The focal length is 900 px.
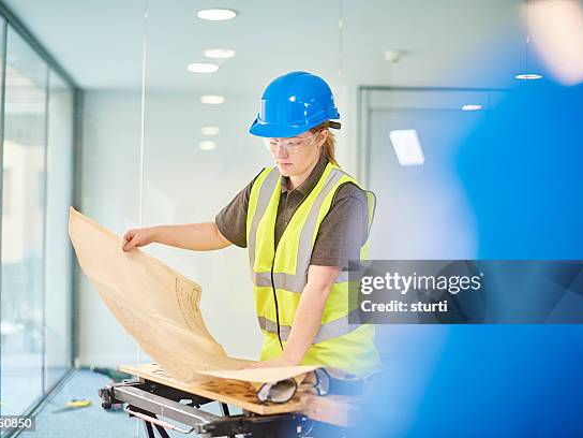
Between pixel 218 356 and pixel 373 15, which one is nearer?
pixel 218 356

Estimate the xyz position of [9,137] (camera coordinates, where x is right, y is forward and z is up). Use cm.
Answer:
(-104, 329, 30)

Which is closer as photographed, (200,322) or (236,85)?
(200,322)

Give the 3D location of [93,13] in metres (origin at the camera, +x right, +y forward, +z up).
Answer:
(-0.71, 3.22, 0.74)

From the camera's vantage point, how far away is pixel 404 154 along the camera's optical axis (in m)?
3.15

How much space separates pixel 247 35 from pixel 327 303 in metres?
1.25

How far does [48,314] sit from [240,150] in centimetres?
94

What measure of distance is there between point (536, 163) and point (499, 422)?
91 cm

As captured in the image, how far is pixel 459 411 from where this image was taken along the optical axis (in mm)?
3121

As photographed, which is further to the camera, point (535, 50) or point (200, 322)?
point (535, 50)

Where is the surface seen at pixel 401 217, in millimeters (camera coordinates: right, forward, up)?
(383, 3134, 6)

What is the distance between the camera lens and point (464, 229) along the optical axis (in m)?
3.13

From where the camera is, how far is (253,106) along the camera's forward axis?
318cm

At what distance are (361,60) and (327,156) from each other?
2.73ft

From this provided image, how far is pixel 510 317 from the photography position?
314cm

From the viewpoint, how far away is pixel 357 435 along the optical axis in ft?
6.72

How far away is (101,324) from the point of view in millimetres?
3284

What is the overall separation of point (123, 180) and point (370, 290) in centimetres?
98

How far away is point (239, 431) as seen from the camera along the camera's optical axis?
1.86m

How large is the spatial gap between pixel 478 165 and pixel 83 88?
4.74ft

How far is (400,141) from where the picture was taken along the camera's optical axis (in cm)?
315
